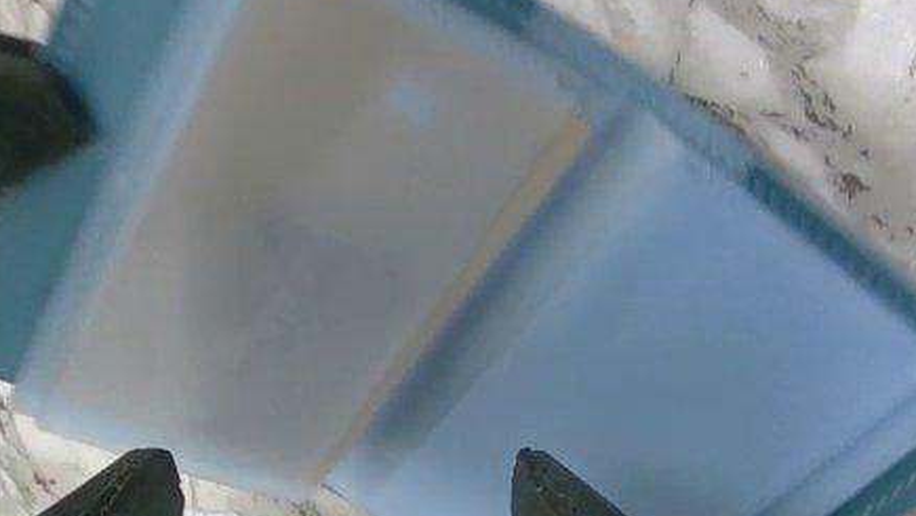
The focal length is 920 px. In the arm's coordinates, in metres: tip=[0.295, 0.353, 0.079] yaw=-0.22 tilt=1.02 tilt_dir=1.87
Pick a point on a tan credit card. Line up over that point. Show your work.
Tan credit card: at (319, 243)
Where the gripper would land: (415, 453)
Offset right in the image ≈ 0.002 m
Offset up in the image ≈ 0.036 m
Image right, in the arm's axes = (cos(yaw), sin(yaw)) = (cos(-0.22), sin(-0.22)) = (0.976, -0.218)
Image up, in the arm's axes = (-sin(yaw), cos(yaw)) = (0.218, 0.976)
Move = offset right × image right + offset up × image up = 0.002 × (0.976, -0.218) + 0.036 × (0.218, 0.976) = (0.010, 0.035) m
Goal = tip + move = (0.295, 0.353) + (0.010, 0.035) = (0.305, 0.388) m
Length of the move = √(0.010² + 0.035²) = 0.036 m
Lined up before the move (within 0.02 m)? 0.036 ≥ 0.02, so no
